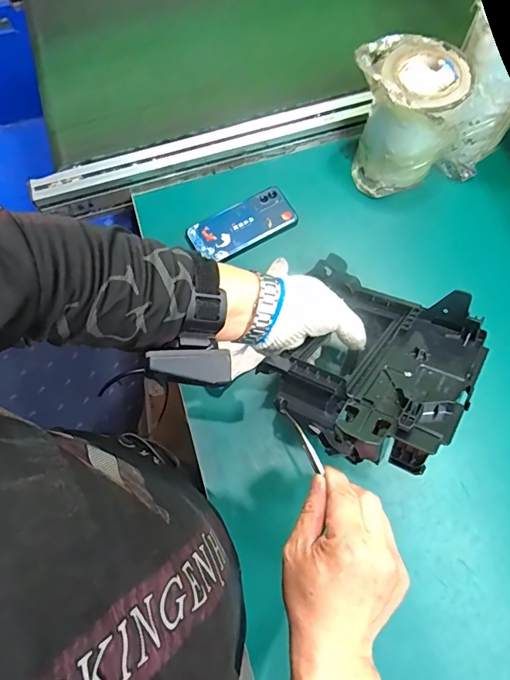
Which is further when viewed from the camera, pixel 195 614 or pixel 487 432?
pixel 487 432

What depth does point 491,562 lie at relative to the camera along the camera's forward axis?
52.7cm

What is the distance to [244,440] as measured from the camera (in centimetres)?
58.4

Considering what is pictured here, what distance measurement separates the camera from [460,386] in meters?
0.386

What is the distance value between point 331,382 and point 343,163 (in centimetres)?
48.6

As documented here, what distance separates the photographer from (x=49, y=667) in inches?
6.05

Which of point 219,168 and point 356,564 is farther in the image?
point 219,168

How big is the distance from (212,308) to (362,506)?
19.3 cm

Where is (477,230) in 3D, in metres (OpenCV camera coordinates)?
(0.356, -0.175, 0.704)

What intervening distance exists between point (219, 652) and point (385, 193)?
65.1cm

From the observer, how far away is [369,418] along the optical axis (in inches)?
13.98

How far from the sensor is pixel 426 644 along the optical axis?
1.656 ft

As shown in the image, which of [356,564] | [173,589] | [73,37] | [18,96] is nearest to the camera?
[173,589]

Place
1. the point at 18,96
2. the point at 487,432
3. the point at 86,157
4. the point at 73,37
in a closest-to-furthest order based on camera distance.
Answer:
1. the point at 487,432
2. the point at 86,157
3. the point at 73,37
4. the point at 18,96

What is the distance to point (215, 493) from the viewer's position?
0.557m

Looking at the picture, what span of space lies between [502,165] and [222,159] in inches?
17.55

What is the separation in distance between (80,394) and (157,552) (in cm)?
60.9

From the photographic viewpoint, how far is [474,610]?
0.507m

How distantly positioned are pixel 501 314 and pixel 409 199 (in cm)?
23.1

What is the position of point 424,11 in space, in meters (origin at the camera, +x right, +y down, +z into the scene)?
(0.326, -0.632, 0.844)

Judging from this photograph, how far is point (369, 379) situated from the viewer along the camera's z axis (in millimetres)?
389

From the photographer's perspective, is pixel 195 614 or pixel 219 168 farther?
pixel 219 168

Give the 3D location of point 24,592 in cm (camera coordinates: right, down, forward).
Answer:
(-8.1, 8.8, 15.4)
